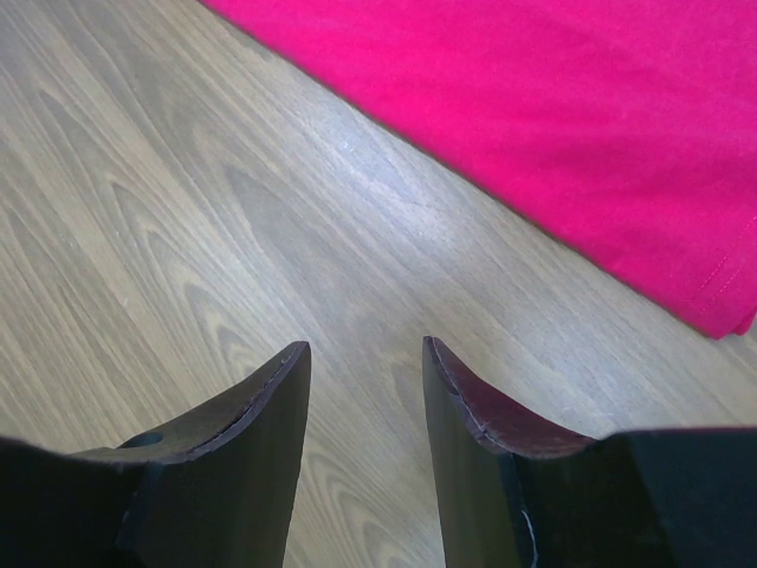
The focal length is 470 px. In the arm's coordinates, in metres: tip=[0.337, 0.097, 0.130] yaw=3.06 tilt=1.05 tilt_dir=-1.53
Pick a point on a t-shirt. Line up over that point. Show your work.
T-shirt: pixel (568, 107)
Where the gripper would land: (413, 353)
Gap right in the picture: about 0.084 m
Gap up in the picture: about 0.121 m
Picture right, in the arm's axes = (cos(yaw), sin(yaw)) = (cos(3.06), sin(3.06)) = (-0.997, 0.082)
Picture up, in the arm's axes = (-sin(yaw), cos(yaw)) = (-0.082, -0.997)
Move = gap right * picture right + gap up * picture up = 0.084 * (-0.997, 0.082) + 0.121 * (-0.082, -0.997) = (-0.094, -0.114) m
New position = tip + move = (0.337, 0.097) + (-0.094, -0.114) = (0.243, -0.017) m
Length of the move = sqrt((-0.094)^2 + (-0.114)^2) = 0.148 m
Lined up before moving (within 0.02 m)? 0.148 >= 0.02, so no
